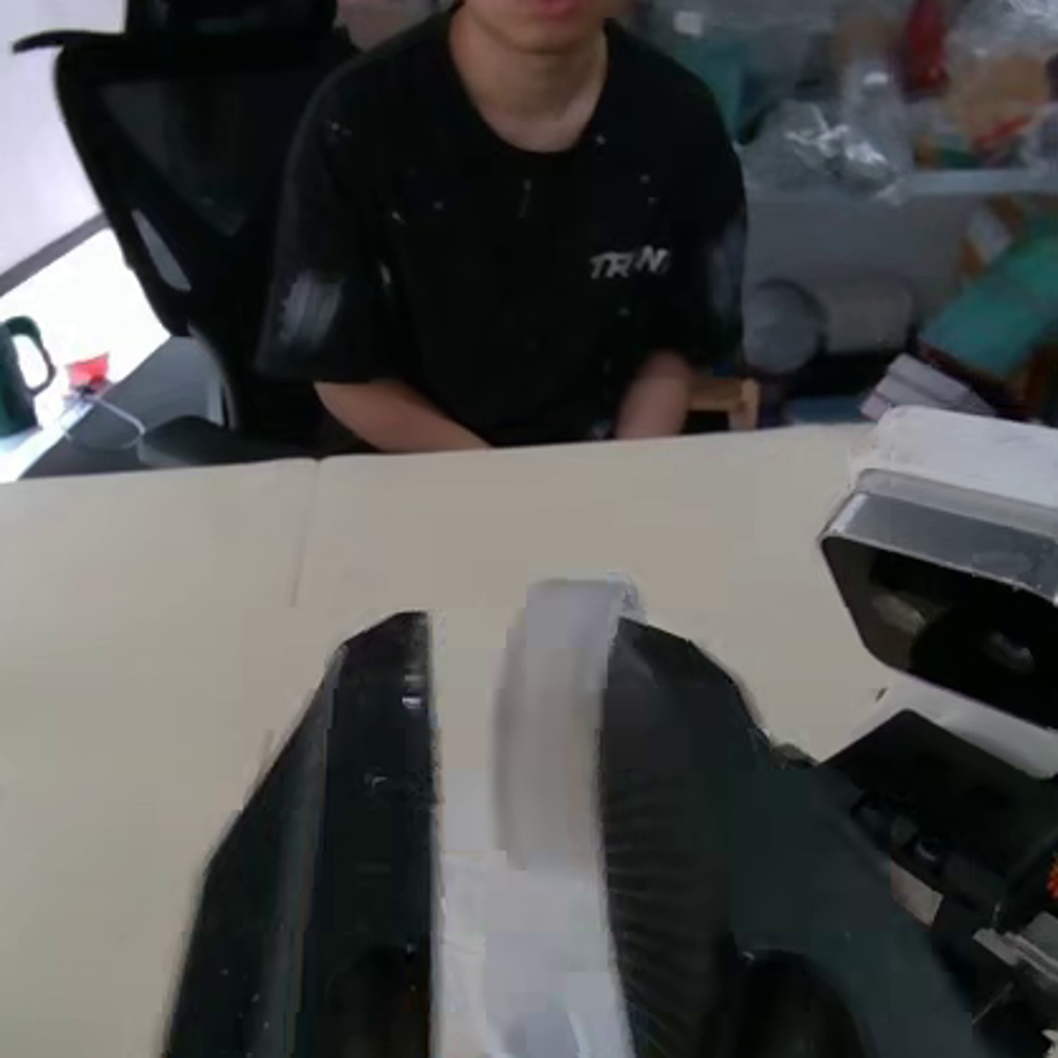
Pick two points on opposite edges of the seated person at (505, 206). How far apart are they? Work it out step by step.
Physical size ≈ 46.4 cm
Edges: (282, 206), (745, 206)
Size in the image = 745 - 282 = 463 px
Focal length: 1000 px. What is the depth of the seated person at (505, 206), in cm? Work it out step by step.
Distance = focal length · physical size / size in the image = 1000 · 46.4 / 463 = 100.2 cm
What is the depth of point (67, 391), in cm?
163.9
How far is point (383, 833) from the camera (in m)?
0.065
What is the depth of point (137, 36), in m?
1.082
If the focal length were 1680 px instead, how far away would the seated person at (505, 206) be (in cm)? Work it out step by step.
Distance = focal length · physical size / size in the image = 1680 · 46.4 / 463 = 168.4 cm
